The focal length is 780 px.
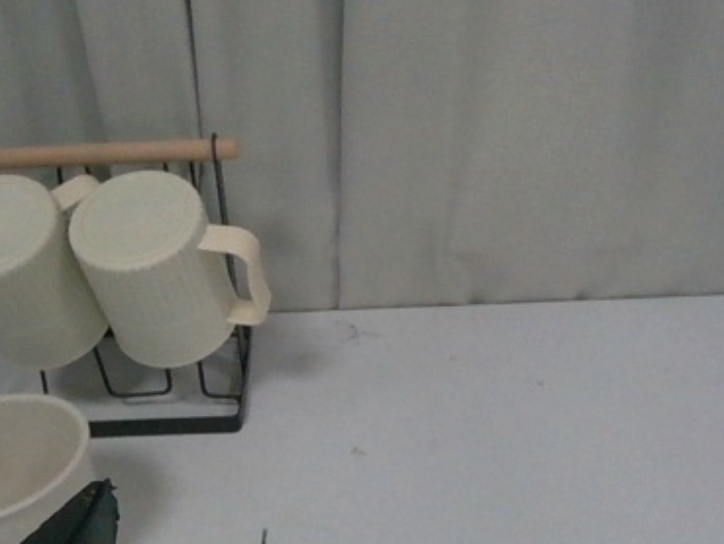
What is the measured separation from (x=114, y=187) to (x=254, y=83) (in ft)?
0.433

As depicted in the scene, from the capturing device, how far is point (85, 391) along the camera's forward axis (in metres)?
0.539

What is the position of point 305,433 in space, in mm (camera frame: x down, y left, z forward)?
(107, 38, 513)

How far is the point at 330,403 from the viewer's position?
21.30 inches

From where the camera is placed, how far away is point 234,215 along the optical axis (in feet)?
1.920

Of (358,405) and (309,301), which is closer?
(358,405)

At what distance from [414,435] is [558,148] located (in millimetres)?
230

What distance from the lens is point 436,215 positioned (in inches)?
23.44

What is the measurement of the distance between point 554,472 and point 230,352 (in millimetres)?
249

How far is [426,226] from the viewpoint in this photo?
60.1 cm

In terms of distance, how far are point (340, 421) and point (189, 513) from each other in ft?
0.400

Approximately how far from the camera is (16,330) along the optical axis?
1.466ft

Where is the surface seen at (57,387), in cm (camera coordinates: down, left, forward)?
(8.2, 21.4, 54.0)

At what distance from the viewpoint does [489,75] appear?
53.4 cm

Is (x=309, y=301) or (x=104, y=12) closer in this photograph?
(x=104, y=12)

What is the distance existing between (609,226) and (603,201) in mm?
26

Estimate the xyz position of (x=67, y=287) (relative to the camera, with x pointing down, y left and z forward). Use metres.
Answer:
(0.009, 0.168, 0.440)

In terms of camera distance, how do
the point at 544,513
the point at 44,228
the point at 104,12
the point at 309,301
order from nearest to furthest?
the point at 44,228
the point at 544,513
the point at 104,12
the point at 309,301

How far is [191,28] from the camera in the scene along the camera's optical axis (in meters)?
0.502

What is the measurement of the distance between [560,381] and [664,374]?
7.8 cm

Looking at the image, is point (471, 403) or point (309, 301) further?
point (309, 301)

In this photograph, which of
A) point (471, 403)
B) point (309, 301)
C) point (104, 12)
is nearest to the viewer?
point (104, 12)

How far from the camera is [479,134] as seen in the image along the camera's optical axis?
1.832 ft
